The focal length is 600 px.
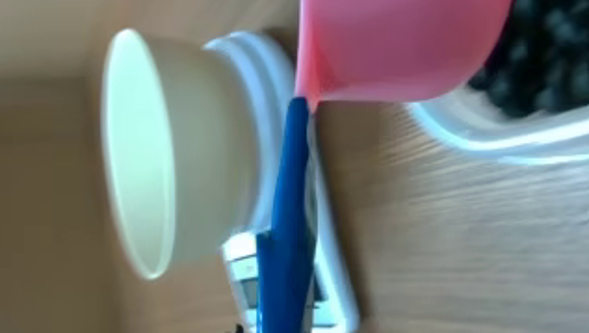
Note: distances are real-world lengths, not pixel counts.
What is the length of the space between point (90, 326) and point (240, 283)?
719 millimetres

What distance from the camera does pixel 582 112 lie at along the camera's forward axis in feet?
0.488

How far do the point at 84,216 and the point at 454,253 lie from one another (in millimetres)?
956

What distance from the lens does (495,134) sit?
0.173 meters

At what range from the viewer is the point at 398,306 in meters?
0.340

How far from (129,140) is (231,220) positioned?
145 millimetres

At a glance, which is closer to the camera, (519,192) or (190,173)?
(519,192)

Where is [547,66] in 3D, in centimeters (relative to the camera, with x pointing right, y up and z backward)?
(7.2, 2.9, -17.1)

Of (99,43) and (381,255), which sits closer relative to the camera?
(381,255)

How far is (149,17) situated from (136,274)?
42.1 centimetres

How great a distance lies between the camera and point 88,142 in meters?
1.152

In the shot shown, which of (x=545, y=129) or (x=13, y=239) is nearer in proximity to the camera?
(x=545, y=129)

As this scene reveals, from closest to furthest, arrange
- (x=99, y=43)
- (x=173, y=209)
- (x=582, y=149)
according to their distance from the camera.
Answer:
(x=582, y=149) < (x=173, y=209) < (x=99, y=43)

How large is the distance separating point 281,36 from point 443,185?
180 mm

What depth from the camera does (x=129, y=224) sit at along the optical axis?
0.462m

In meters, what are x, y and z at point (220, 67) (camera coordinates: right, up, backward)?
(-0.047, 0.063, -0.382)

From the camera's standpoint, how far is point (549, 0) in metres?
0.174

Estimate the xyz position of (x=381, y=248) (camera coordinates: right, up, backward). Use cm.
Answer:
(5.0, -4.6, -34.8)

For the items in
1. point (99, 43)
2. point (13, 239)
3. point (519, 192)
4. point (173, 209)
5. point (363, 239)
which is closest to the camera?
point (519, 192)

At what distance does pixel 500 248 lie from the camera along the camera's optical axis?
0.877ft

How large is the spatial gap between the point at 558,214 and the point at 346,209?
154 mm

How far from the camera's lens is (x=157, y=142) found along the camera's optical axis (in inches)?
19.02

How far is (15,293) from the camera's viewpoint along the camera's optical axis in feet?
3.445
